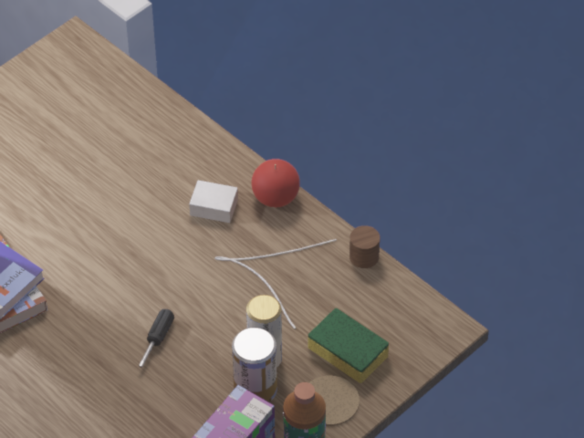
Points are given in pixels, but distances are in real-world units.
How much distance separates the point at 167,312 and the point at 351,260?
314 mm

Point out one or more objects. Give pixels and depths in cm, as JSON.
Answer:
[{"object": "cylinder", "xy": [364, 246], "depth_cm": 340.6}]

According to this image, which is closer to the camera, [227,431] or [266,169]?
[227,431]

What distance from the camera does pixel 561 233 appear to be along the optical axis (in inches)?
185.13

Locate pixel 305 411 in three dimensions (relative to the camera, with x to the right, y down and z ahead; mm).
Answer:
(19, 282, 3137)

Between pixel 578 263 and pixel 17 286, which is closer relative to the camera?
pixel 17 286

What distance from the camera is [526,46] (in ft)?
16.595

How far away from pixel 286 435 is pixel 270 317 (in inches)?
7.02

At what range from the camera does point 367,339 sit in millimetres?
3309

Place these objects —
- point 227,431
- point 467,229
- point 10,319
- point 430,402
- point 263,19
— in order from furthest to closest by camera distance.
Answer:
point 263,19, point 467,229, point 430,402, point 10,319, point 227,431

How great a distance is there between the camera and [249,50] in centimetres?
505.4

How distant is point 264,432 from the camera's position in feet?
10.410

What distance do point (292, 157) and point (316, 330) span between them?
155.5 centimetres

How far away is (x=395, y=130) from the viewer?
4.893 m

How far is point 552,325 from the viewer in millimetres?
4544

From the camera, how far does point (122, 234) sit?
348.8 cm

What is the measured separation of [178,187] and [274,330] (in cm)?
41.7

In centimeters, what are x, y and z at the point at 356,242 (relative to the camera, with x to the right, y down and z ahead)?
(10.2, 3.7, 341.2)
